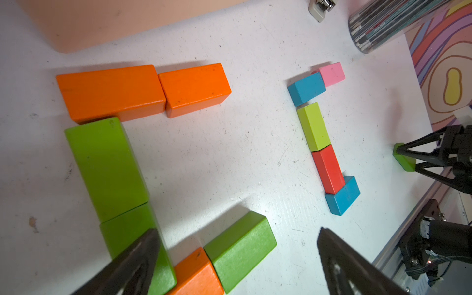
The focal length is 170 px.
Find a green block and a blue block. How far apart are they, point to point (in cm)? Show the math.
Green block: at (240, 248), depth ≈ 14.0 cm
Blue block: at (307, 88), depth ≈ 22.6 cm
Difference across the image ≈ 18.1 cm
Depth difference = 22.6 - 14.0 = 8.6 cm
Straight-line distance = √(difference across the image² + depth difference²) = √(18.1² + 8.6²) = 20.0 cm
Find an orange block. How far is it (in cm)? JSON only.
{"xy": [123, 93], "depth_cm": 11.6}
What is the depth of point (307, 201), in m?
0.219
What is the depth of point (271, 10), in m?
0.233
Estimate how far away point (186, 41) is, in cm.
17.1
